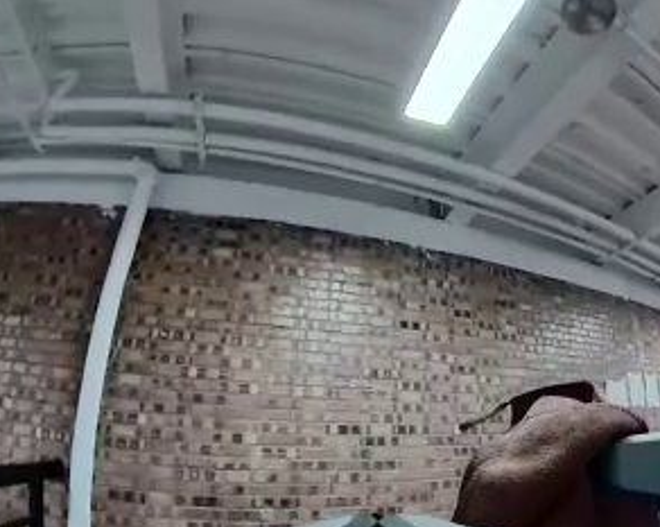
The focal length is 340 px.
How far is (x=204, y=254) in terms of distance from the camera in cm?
186.2

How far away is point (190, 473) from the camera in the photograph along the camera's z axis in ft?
4.367

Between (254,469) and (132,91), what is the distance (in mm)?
2192

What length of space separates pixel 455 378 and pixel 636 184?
7.136ft

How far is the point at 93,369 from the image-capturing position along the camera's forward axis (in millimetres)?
1334

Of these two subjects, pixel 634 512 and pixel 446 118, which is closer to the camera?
pixel 634 512

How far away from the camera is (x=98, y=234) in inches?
70.97

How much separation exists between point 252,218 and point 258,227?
0.071 m

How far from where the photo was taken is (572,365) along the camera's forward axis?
203.3cm

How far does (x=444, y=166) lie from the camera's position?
1819 millimetres

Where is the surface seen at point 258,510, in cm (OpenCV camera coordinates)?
(-36.4, 110.5, 130.3)

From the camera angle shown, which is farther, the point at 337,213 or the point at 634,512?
the point at 337,213

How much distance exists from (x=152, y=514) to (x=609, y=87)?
10.693 feet

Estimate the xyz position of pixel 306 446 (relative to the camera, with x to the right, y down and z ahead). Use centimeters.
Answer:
(-13.3, 86.8, 148.5)

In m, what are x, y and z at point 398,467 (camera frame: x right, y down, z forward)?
(0.339, 1.031, 1.507)

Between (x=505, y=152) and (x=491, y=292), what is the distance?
0.915 metres

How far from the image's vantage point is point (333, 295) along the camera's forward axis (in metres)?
1.898

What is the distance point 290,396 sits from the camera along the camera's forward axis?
5.214ft

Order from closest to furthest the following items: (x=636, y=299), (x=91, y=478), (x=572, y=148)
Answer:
1. (x=91, y=478)
2. (x=572, y=148)
3. (x=636, y=299)

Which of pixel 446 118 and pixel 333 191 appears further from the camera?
pixel 333 191

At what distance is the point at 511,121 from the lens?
170.2cm

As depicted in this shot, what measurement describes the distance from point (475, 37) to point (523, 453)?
130.0 cm

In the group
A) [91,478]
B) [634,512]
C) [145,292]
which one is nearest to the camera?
[634,512]
